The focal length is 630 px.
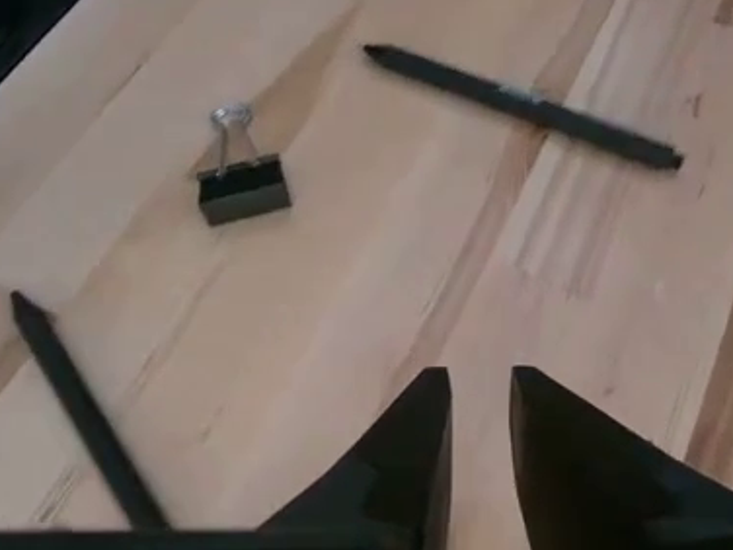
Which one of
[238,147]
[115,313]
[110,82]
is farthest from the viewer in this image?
[110,82]

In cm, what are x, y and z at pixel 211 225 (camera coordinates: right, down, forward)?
(-5.8, -1.9, 24.8)

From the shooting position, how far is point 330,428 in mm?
213

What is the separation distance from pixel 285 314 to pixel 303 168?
0.205 ft

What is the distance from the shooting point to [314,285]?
0.235 meters

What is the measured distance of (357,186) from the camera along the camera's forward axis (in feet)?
0.825

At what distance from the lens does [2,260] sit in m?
0.253

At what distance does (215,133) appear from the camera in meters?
0.269

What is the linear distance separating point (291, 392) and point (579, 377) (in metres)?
0.099

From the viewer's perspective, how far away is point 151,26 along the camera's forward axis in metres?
0.297

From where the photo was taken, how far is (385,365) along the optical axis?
22.0 centimetres

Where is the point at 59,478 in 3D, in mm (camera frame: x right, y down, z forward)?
(-100, 67, 216)

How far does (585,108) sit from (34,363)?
0.762ft

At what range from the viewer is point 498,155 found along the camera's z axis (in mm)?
251

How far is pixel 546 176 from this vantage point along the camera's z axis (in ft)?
0.803

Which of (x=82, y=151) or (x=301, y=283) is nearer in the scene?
(x=301, y=283)

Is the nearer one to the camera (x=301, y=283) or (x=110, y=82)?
(x=301, y=283)

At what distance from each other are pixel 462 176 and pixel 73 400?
0.161 m

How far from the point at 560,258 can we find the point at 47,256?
194 millimetres

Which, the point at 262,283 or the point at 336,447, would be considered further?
the point at 262,283

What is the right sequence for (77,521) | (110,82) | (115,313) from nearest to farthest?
(77,521) < (115,313) < (110,82)

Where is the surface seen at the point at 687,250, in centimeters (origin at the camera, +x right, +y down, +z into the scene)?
(12.0, -0.9, 22.6)
